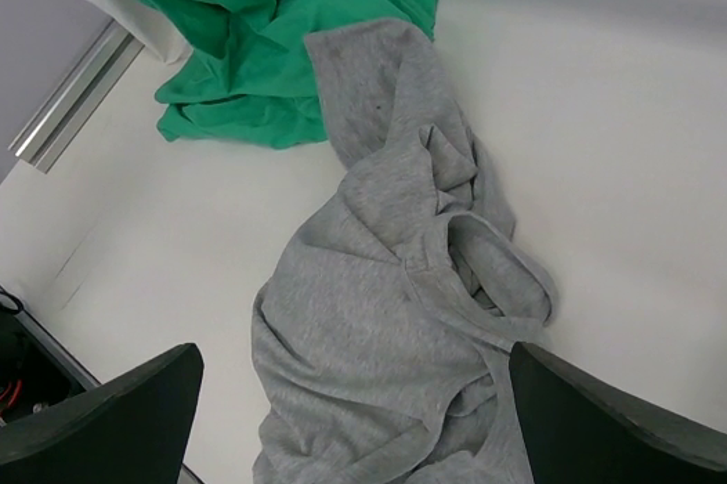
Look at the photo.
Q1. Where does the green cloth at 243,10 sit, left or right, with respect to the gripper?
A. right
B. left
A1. B

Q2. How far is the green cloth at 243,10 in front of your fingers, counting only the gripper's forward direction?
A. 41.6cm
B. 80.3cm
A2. A

